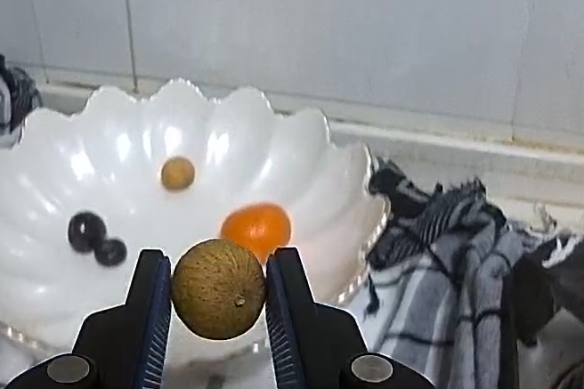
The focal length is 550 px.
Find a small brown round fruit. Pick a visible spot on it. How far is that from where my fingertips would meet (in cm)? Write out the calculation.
Where the fingertips would meet: pixel (222, 267), depth: about 12.9 cm
Small brown round fruit: pixel (216, 285), depth: about 11.3 cm
Ahead = object depth - fingertip depth = 11.3 - 12.9 = -1.6 cm
Right of the fingertips: about -0.1 cm
Down from the fingertips: about 0.0 cm
Distance = sqrt(ahead^2 + right^2 + down^2) = sqrt((-1.6)^2 + (-0.1)^2 + 0.0^2) = 1.6 cm
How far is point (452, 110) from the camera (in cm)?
42.2
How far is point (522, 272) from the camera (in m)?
0.270
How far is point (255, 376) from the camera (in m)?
0.290
